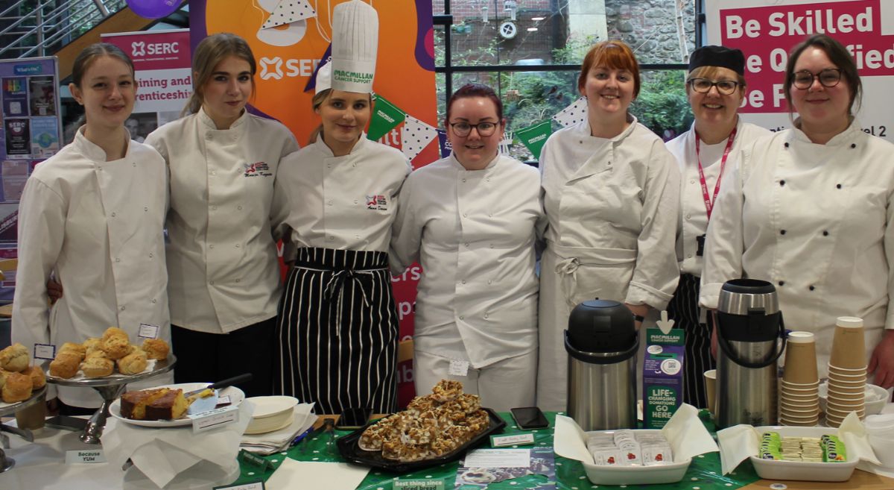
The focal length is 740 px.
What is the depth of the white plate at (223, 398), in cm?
159.8
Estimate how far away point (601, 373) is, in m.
1.674
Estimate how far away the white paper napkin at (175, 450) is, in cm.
149.2
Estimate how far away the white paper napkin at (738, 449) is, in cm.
155.9
